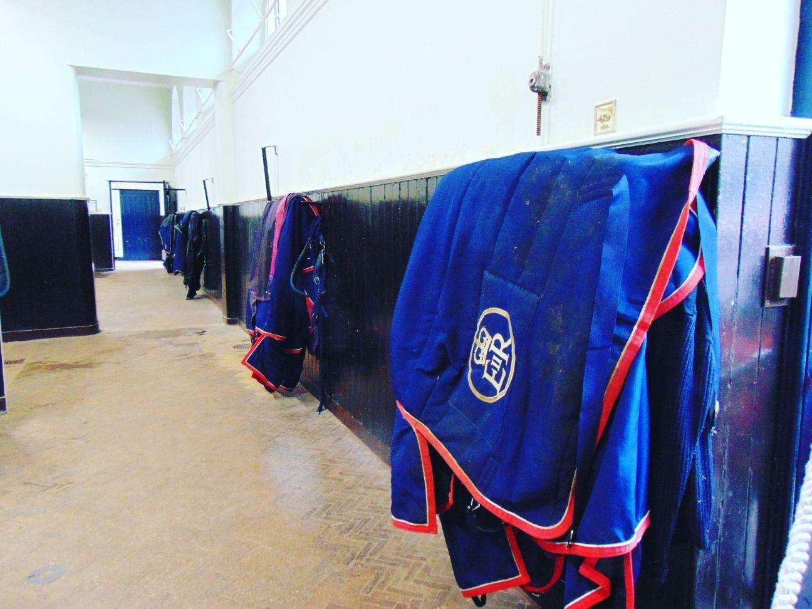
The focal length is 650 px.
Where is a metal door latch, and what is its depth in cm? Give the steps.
Pixel: (781, 275)
Opposite edges: (777, 306), (784, 245)
Apparent size = sqrt((784 - 777)^2 + (306 - 245)^2) = 61 px
Physical size: about 13.7 cm
Depth = focal length * physical size / apparent size = 650 * 13.7 / 61 = 146.0 cm
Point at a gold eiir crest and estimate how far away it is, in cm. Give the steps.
Pixel: (492, 356)
Opposite edges: (487, 401), (496, 307)
Apparent size = sqrt((496 - 487)^2 + (401 - 307)^2) = 94 px
Physical size: about 20.4 cm
Depth = focal length * physical size / apparent size = 650 * 20.4 / 94 = 141.1 cm
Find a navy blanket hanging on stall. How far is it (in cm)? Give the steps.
Pixel: (285, 292)
Opposite edges: (275, 390), (295, 193)
Apparent size = sqrt((295 - 275)^2 + (390 - 193)^2) = 198 px
Physical size: about 97.7 cm
Depth = focal length * physical size / apparent size = 650 * 97.7 / 198 = 320.7 cm
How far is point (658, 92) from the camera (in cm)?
148.5
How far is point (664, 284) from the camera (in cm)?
121.6
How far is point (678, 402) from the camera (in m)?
1.254
